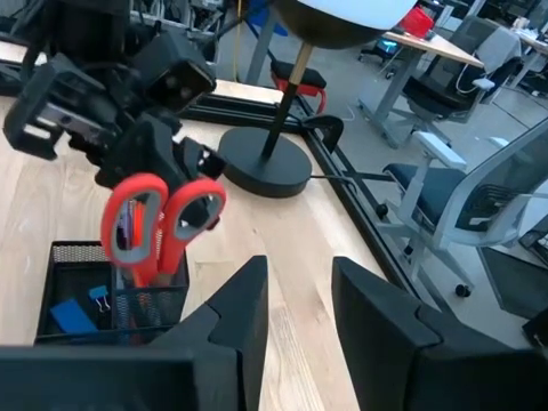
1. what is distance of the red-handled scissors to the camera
The red-handled scissors sits about 242 mm away.
